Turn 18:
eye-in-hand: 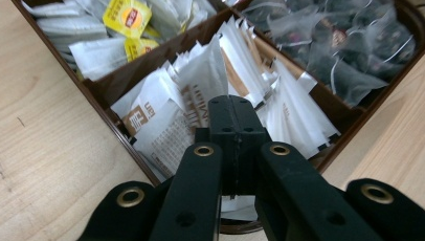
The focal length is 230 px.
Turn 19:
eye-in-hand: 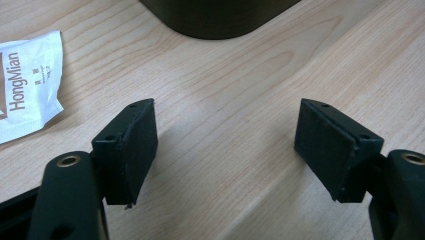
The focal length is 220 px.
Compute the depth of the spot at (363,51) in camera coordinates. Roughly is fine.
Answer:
132 mm
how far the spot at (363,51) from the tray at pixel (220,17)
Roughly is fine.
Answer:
90 mm
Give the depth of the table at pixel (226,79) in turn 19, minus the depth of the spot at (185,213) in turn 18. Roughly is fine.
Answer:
67 mm
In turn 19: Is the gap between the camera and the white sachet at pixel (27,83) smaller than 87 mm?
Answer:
no
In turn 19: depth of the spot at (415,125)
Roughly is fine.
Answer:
111 mm
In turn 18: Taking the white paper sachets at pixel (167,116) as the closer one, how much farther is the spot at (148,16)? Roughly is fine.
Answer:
31 mm
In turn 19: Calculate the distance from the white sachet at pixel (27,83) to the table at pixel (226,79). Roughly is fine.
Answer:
107 mm
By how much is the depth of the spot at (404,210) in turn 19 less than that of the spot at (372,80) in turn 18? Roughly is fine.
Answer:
99 mm
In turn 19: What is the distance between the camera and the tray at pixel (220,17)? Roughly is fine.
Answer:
118 mm
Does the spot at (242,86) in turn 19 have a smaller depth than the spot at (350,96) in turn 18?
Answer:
yes
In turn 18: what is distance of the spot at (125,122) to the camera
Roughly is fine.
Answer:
162 mm
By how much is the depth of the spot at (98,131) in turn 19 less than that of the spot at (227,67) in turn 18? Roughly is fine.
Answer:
58 mm
